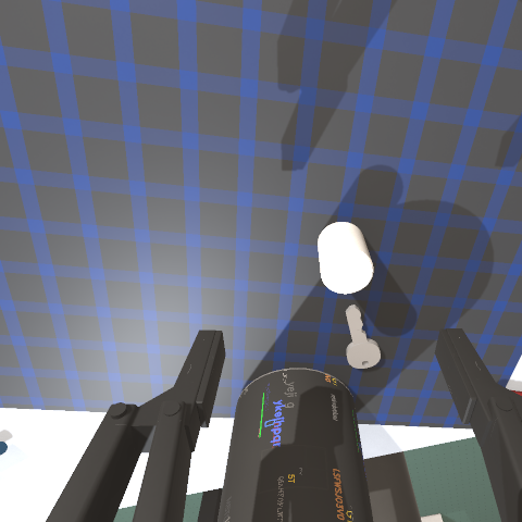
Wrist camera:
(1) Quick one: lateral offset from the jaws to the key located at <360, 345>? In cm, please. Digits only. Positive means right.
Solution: 2.0
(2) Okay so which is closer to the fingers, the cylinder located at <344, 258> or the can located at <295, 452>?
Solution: cylinder
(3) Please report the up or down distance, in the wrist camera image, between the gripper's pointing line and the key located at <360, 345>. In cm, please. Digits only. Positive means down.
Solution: 5.2
